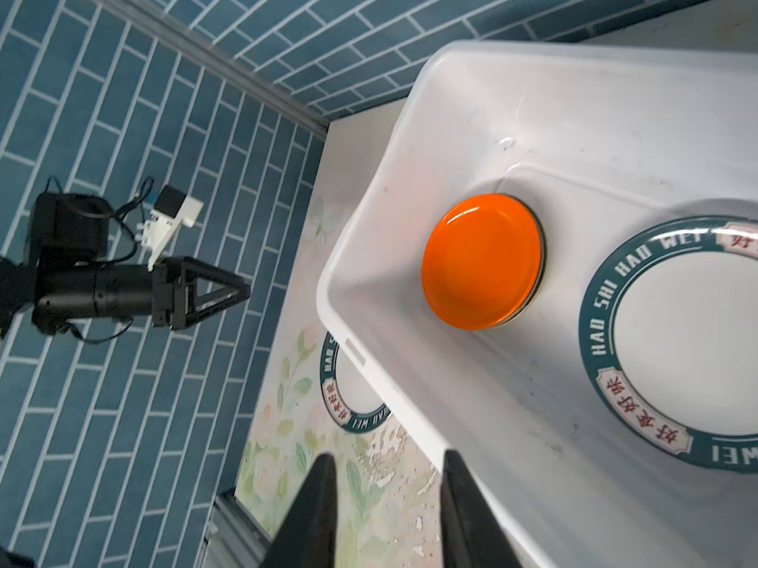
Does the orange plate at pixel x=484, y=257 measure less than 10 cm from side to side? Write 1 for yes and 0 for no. 0
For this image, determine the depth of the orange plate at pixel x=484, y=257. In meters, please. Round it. approx. 0.46 m
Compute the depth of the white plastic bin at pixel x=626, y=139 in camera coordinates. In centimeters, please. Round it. approx. 39 cm
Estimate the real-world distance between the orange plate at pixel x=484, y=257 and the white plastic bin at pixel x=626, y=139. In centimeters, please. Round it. approx. 18 cm
